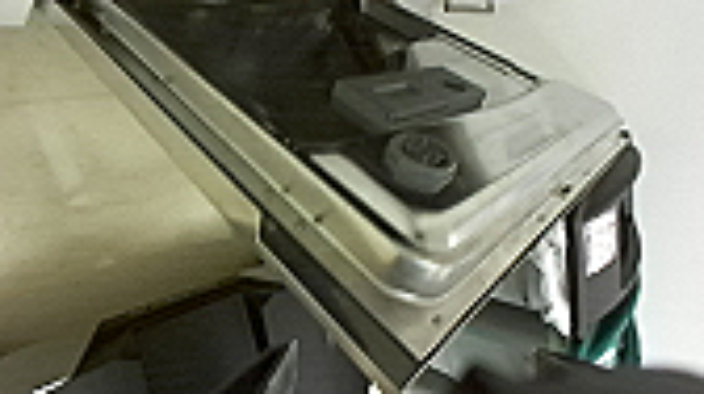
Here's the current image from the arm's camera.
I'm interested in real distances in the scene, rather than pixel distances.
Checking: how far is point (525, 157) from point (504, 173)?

5.1cm

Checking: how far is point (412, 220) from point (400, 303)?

5.7cm

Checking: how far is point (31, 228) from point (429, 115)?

76.5cm

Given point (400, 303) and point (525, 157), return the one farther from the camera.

point (525, 157)

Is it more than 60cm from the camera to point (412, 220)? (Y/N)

N

